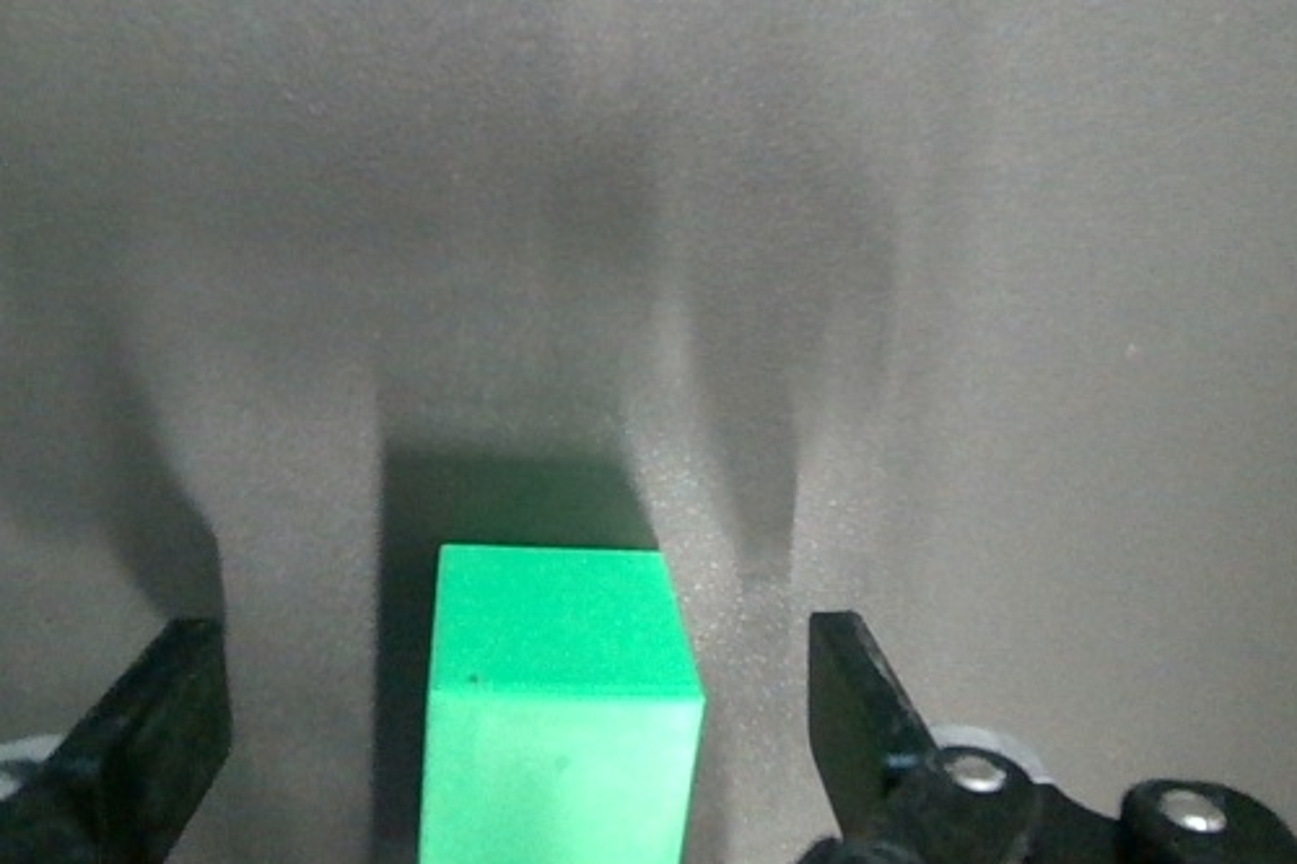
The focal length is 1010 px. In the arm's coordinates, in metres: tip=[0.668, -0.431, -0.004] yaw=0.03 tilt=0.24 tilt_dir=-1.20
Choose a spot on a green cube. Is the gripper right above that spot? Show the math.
Green cube: at (566, 694)
Where the gripper would land: (520, 681)
Gap right in the picture ≈ 0.006 m
Gap up in the picture ≈ 0.025 m
Picture right, in the arm's axes = (cos(yaw), sin(yaw)) = (cos(0.03), sin(0.03)) = (1.000, 0.030)
Picture up, in the arm's axes = (-sin(yaw), cos(yaw)) = (-0.030, 1.000)
Move = gap right × picture right + gap up × picture up = 0.006 × (1.000, 0.030) + 0.025 × (-0.030, 1.000) = (0.005, 0.025) m
Goal = tip + move = (0.668, -0.431) + (0.005, 0.025) = (0.673, -0.406) m
Distance to move = √(0.005² + 0.025²) = 0.025 m
Lined up (within 0.02 m)? 0.025 ≥ 0.02, so no
